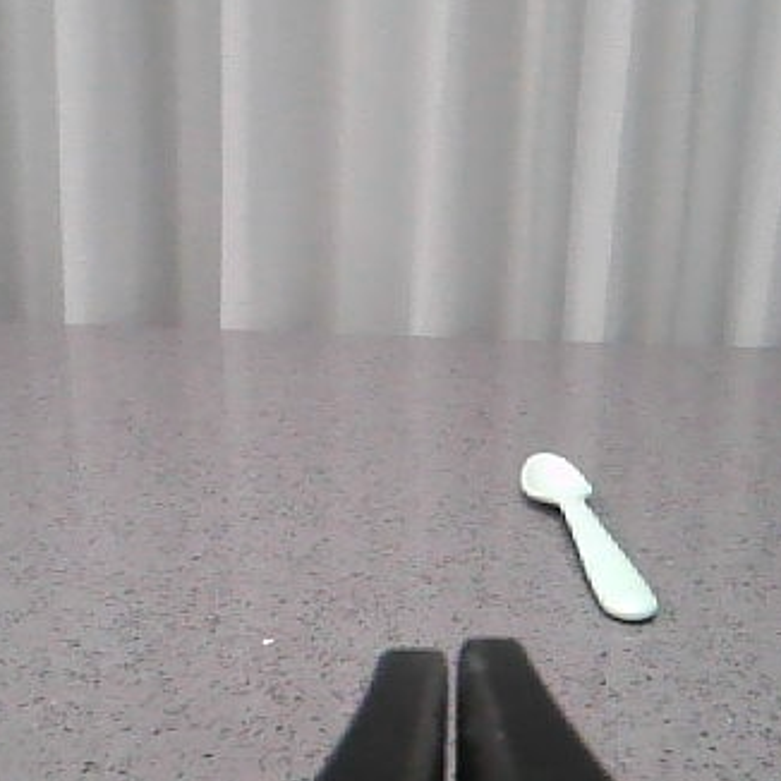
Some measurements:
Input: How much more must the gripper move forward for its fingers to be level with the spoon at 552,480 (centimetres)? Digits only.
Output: 41.5
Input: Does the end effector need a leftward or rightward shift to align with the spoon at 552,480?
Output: right
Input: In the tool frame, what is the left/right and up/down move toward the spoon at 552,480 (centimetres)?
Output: 6.0 to the right and 16.0 down
